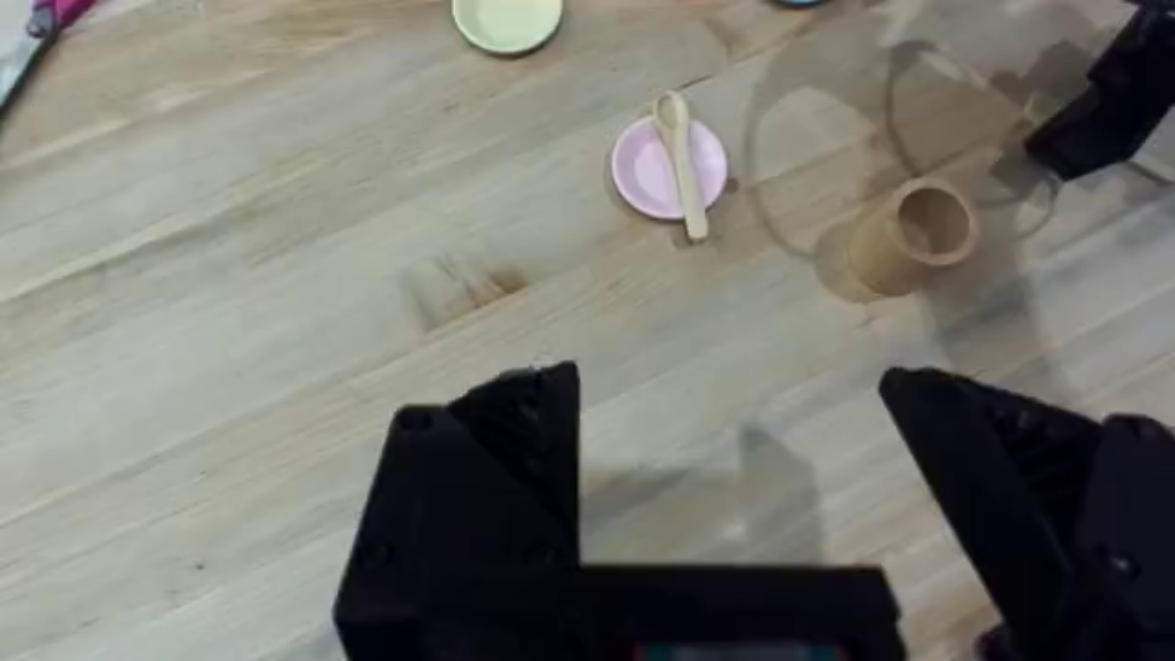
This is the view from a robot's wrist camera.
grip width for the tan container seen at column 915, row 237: 5 centimeters
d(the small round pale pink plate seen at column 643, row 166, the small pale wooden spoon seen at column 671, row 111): 4 centimeters
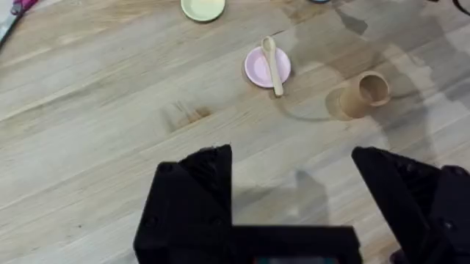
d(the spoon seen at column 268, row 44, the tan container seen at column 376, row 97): 20 centimeters
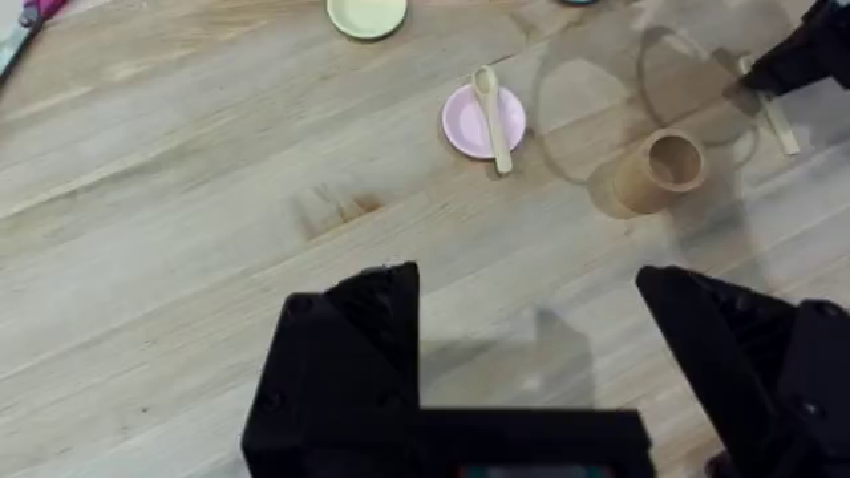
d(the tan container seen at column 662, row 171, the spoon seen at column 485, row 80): 18 centimeters
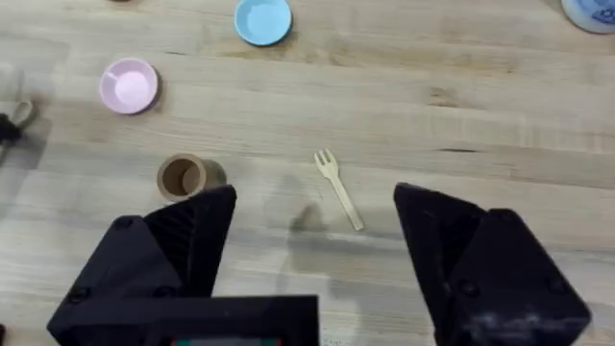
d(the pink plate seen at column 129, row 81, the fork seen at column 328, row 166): 30 centimeters
